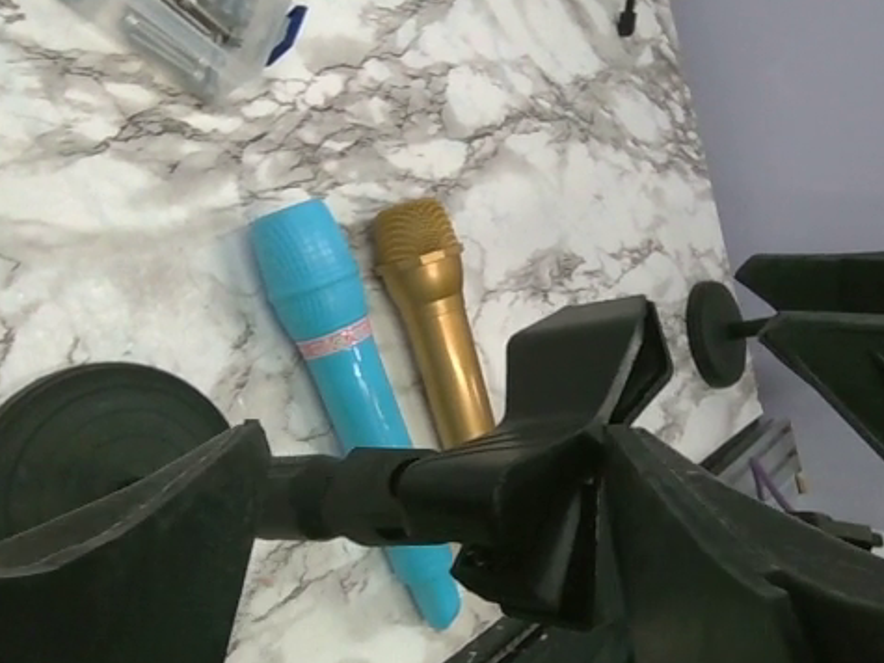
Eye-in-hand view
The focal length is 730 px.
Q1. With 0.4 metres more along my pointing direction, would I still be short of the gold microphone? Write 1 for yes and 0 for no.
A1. 0

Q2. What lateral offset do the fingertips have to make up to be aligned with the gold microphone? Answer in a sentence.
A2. The left-right offset of the gold microphone with respect to the end effector is 0.021 metres to the left.

